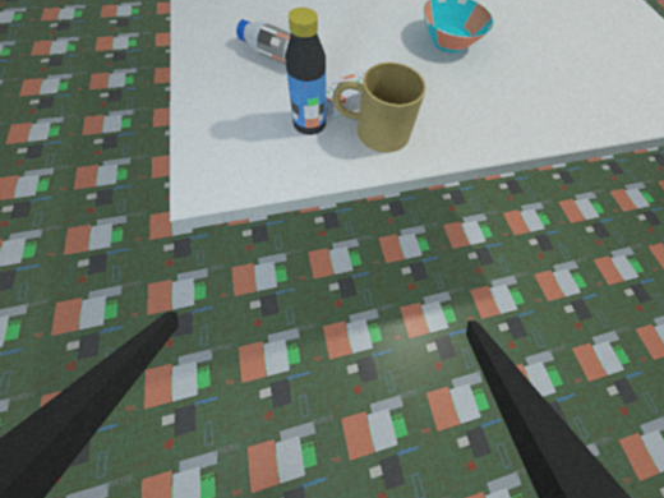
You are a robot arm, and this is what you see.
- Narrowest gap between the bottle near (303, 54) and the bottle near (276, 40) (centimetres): 8
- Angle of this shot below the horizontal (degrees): 68
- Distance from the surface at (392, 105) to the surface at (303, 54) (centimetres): 11
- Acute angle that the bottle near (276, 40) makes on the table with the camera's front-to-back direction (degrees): 64
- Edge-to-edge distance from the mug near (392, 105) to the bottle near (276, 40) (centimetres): 11
